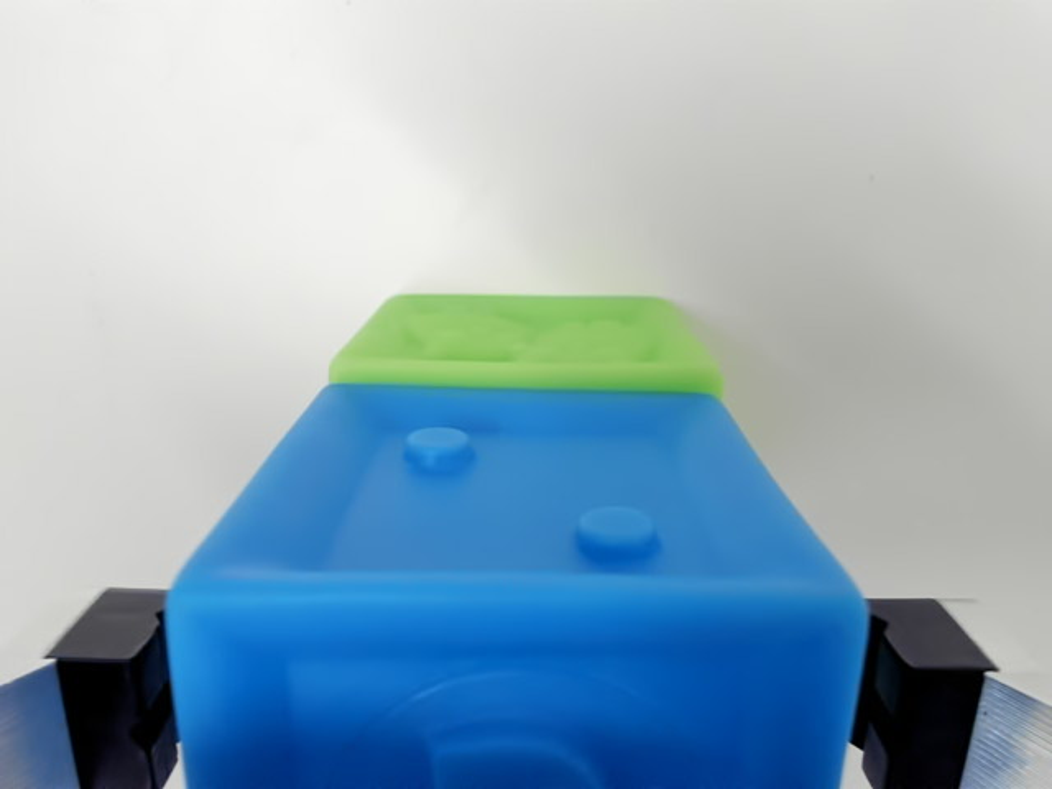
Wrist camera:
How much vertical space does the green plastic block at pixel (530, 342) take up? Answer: 51 mm
